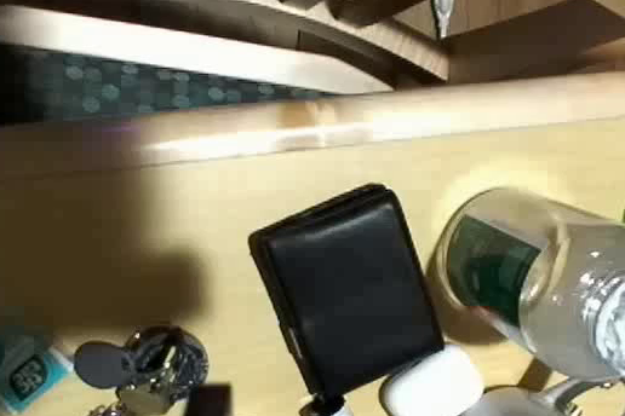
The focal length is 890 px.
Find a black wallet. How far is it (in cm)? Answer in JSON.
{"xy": [336, 256], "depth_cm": 49.9}
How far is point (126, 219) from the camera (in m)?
0.49
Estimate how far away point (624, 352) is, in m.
0.41
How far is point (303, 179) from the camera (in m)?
0.51
